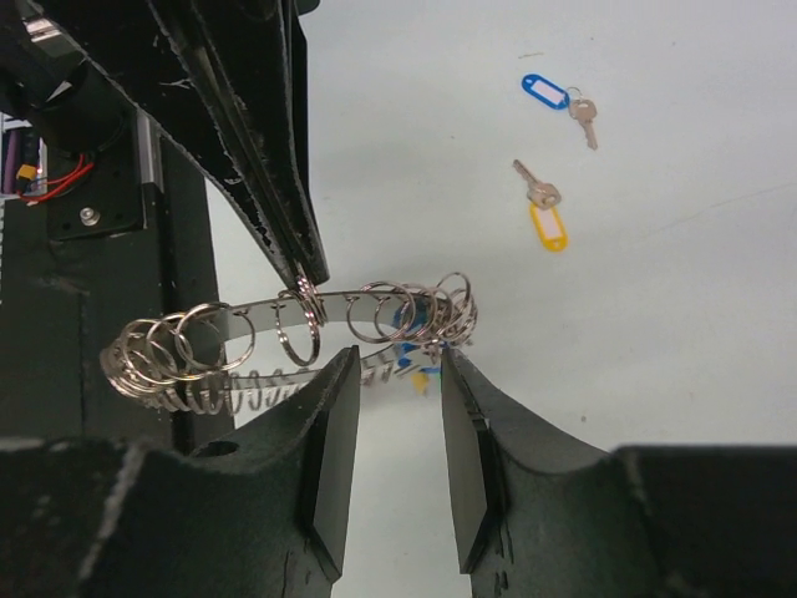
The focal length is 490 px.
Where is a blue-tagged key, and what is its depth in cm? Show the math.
Pixel: (536, 84)
Edge pixels: (523, 78), (568, 104)
Span in the image = sqrt((568 - 523)^2 + (104 - 78)^2) = 52 px
True span ≈ 4.9 cm
Distance from the camera = focal length * true span / span in the image = 490 * 4.9 / 52 = 46.2 cm
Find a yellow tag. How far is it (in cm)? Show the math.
Pixel: (549, 224)
Edge pixels: (543, 211), (559, 251)
Span in the image = sqrt((559 - 543)^2 + (251 - 211)^2) = 43 px
True span ≈ 3.7 cm
Distance from the camera = focal length * true span / span in the image = 490 * 3.7 / 43 = 42.2 cm
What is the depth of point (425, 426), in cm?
35.1
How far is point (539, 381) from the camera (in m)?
0.36
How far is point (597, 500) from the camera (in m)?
0.04
